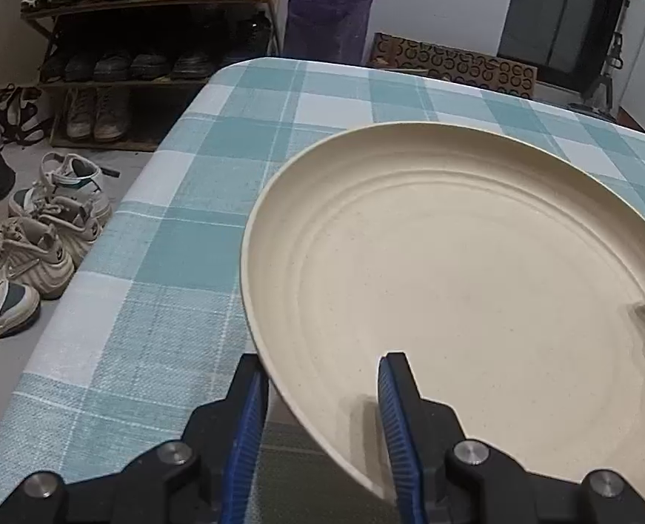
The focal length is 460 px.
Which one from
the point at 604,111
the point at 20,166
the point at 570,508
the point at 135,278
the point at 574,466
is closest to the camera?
the point at 570,508

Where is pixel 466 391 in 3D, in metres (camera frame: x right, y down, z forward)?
(0.048, 0.044, 0.143)

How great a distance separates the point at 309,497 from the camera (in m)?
0.17

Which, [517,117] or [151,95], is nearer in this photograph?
[517,117]

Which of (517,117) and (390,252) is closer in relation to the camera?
(390,252)

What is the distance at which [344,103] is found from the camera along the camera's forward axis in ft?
1.51

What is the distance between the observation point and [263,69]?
1.680 ft

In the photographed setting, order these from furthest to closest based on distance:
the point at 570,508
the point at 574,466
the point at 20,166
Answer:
1. the point at 20,166
2. the point at 574,466
3. the point at 570,508

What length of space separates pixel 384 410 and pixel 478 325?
0.229 ft

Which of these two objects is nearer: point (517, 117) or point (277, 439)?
point (277, 439)

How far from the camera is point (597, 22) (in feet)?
5.13

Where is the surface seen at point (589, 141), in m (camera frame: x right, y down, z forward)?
(0.339, -0.151, 0.492)

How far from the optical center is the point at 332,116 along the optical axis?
1.419 ft

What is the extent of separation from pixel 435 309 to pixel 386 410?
0.07 meters

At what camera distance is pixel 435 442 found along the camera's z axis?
0.08m

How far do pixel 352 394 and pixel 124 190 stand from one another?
1.04 m

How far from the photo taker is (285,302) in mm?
144

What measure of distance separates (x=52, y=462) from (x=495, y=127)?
497 millimetres

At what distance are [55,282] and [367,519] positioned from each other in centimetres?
76.7

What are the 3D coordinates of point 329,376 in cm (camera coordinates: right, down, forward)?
(0.2, 3.4, 13.3)

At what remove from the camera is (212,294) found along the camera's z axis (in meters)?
0.25

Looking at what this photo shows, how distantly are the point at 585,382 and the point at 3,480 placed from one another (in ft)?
0.82

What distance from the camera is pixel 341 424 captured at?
0.397ft
